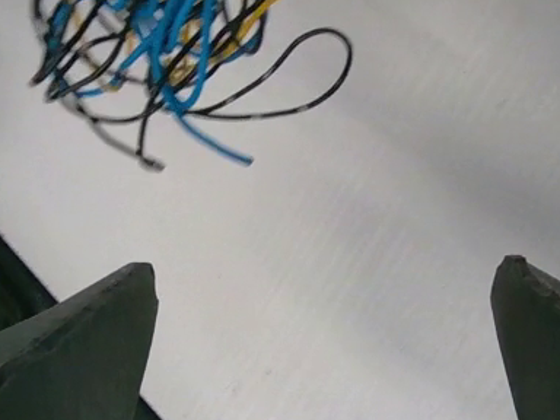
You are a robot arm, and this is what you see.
Input: which is deeper the surface at (556, 238) or the surface at (213, 200)
Answer in a sentence.
Output: I think the surface at (213, 200).
Input: which is deeper the surface at (471, 298) or the surface at (531, 312)
Answer in a sentence.
Output: I think the surface at (471, 298).
Input: which is deeper the surface at (502, 56) or the surface at (365, 395)
Answer in a sentence.
Output: I think the surface at (365, 395).
Input: Along the viewing direction, how far away is the surface at (419, 159), in cm? Answer in a sentence.
Output: Its depth is about 22.6 cm.
Input: What distance separates the surface at (531, 312) from the surface at (365, 395), in cm? Tell me briefly.
Output: Straight line: 14.0 cm.
Input: how far between the surface at (556, 238) and the surface at (502, 56)
Use cm. Answer in a sentence.
Output: They're about 6.4 cm apart.
